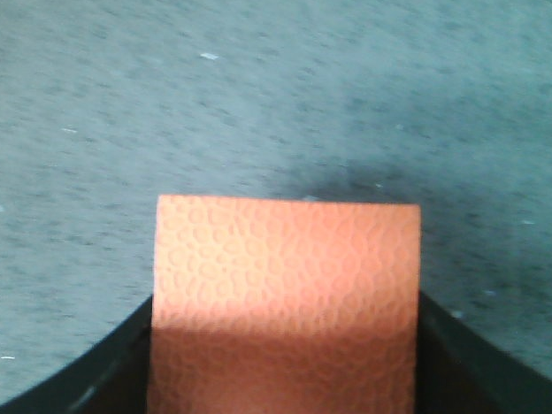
Prompt: Estimate the true distance between the point at (135,364) and the point at (216,134). Give it in meters.
Response: 0.163

Prompt: Work out how far the point at (476,195) is from the camera's viewpoint. Give it in meters.
Response: 0.203

Prompt: Compared to the point at (334,273), how much farther from the lens is the point at (392,89)? Give it in meters.
Response: 0.129

Prompt: How far apart, point to point, are the point at (334,273) and the point at (22,146)? Give it in meters.
Response: 0.228

Prompt: Tell me how far into the scene the point at (22,146) sits, measured from the camera. Give it in meters.
Response: 0.248

Prompt: I'm trying to tell which is farther from the camera, the point at (135,364) or the point at (216,134).
Response: point at (216,134)

